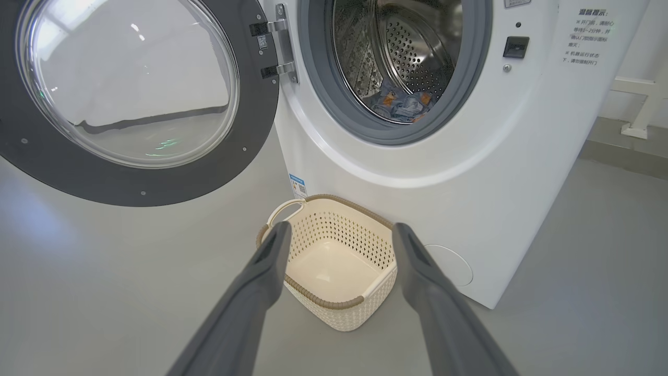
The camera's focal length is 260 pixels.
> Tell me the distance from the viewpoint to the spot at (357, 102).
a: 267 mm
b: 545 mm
b
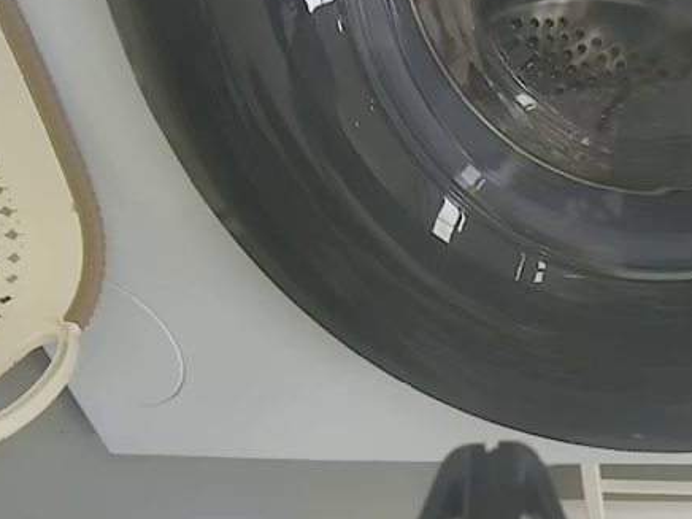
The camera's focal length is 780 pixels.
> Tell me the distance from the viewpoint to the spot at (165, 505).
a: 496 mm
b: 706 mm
b
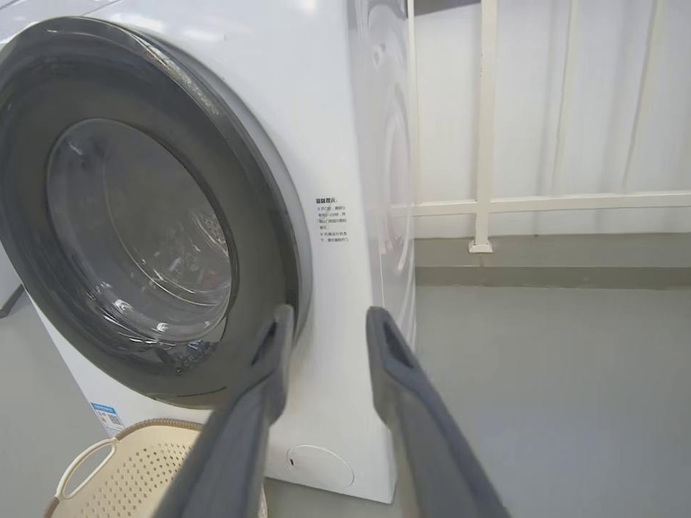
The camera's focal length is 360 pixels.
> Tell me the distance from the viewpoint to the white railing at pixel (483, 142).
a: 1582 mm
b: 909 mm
b
